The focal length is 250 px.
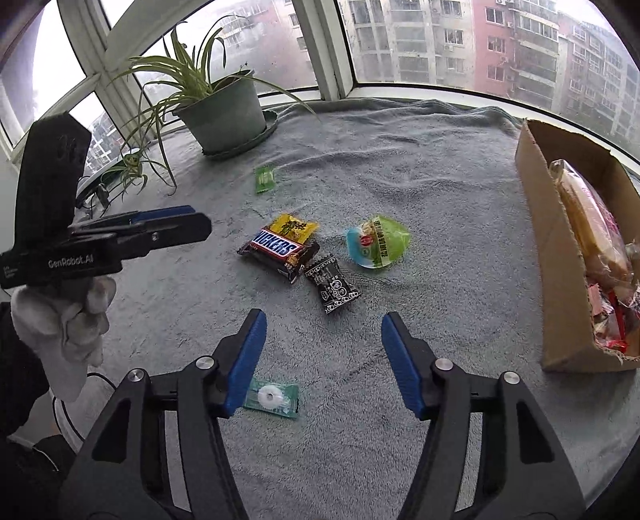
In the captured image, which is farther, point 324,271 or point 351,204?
point 351,204

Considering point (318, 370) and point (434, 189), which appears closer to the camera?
point (318, 370)

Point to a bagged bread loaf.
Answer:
(592, 224)

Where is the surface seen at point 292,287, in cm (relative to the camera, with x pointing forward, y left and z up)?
(19.7, 2.4, -2.8)

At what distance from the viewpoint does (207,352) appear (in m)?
0.179

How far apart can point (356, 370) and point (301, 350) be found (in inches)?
1.64

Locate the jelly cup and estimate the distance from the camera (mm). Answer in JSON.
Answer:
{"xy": [378, 242], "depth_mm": 182}

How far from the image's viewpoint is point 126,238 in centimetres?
10.4

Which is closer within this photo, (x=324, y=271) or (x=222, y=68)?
(x=324, y=271)

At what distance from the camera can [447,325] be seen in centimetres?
15.0

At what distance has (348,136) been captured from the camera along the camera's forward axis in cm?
31.0

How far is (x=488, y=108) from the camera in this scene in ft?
0.861

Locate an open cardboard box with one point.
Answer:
(556,248)

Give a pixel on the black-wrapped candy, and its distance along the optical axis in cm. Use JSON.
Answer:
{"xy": [332, 286], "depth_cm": 18.0}

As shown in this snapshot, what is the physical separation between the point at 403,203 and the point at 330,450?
21.1 cm

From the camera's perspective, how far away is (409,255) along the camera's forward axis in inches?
7.41

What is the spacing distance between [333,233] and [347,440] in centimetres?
16.7

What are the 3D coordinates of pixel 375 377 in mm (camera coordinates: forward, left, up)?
(143, -35, -81)

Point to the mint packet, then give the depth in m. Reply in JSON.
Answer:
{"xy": [276, 396], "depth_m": 0.146}

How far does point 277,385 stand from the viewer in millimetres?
151

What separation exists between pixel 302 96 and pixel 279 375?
0.468 metres

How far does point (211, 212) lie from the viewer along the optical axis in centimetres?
28.6
